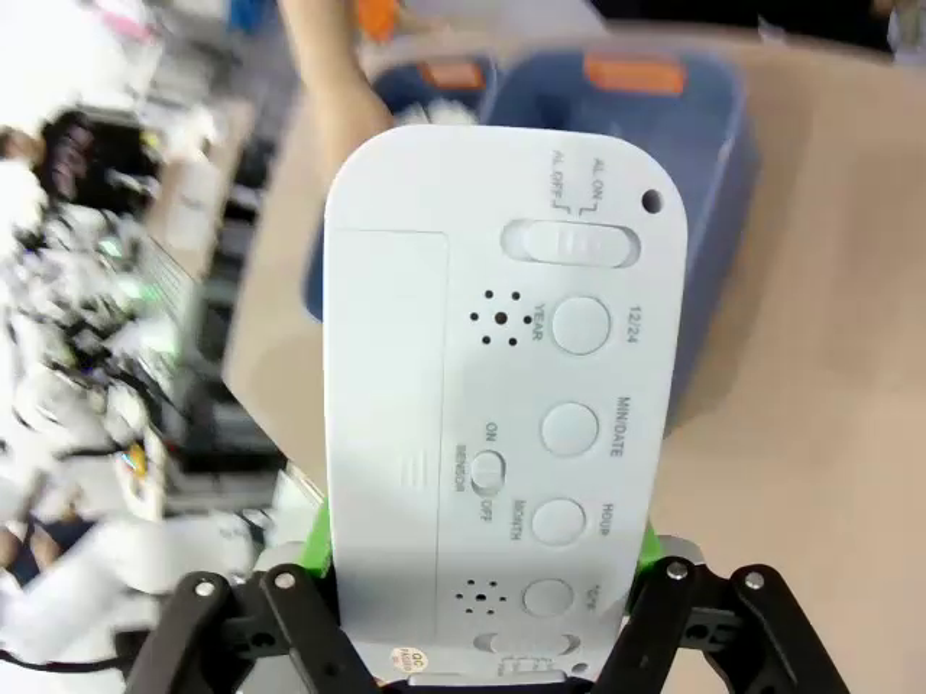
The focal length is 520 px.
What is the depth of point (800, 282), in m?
0.31
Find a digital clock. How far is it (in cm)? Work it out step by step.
Location: (498, 362)
Edges: (324, 405), (667, 405)
Size in pixels = 667 − 324 = 343 px
Actual size ≈ 6.7 cm
Distance from the camera = focal length × actual size / size in pixels = 520 × 6.7 / 343 = 10.2 cm
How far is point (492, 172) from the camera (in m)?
0.09
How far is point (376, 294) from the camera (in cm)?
9.3
